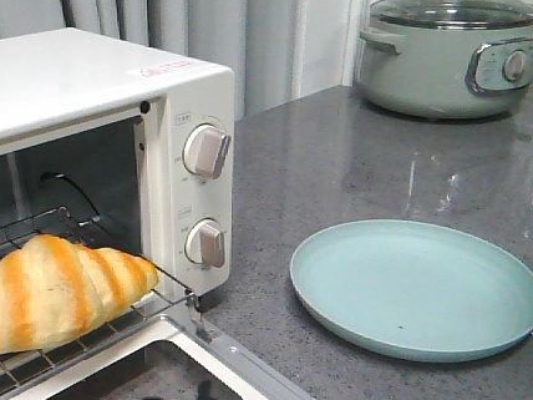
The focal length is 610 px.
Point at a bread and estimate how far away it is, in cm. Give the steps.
Pixel: (55, 289)
Endpoints: (2, 260), (51, 348)
Apparent span = √((51 − 2)² + (348 − 260)²) = 101 px
True span ≈ 6.0 cm
Depth = focal length × true span ÷ apparent span = 610 × 6.0 ÷ 101 = 36.2 cm
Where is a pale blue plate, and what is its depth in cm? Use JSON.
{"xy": [417, 292], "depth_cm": 53.0}
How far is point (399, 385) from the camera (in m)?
0.442
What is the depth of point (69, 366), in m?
0.405
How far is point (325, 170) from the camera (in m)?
0.771
